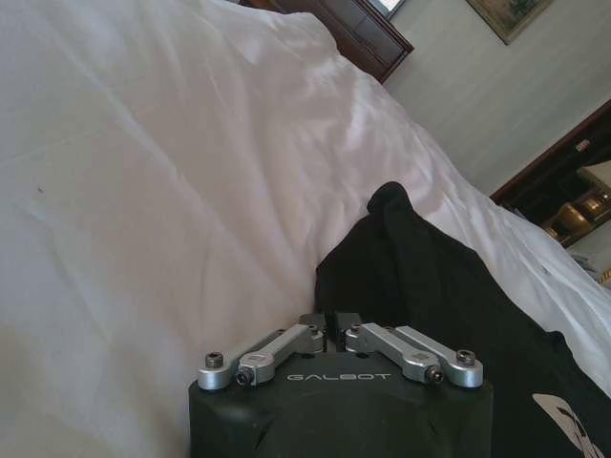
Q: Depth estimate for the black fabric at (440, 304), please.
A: 25.4 centimeters
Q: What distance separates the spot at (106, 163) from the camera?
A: 13.6 centimeters
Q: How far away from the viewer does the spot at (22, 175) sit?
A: 10.9 centimeters
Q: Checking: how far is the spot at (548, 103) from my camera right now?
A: 307.8 centimeters
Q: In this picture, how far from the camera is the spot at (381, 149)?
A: 56.5 centimeters
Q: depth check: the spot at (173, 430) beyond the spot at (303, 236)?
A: No
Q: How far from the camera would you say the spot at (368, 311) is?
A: 21.3 centimeters
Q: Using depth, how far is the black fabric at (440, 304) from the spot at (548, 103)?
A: 358.6 centimeters
